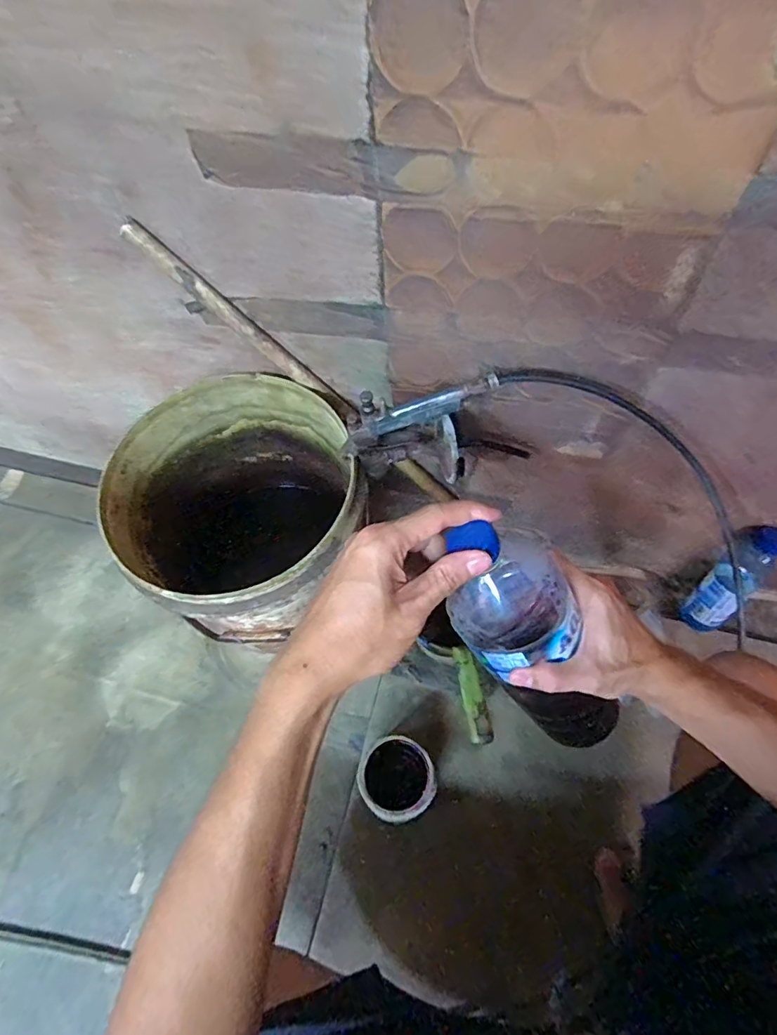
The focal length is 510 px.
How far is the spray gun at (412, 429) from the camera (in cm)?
57.4
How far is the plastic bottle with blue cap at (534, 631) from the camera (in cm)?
40.9
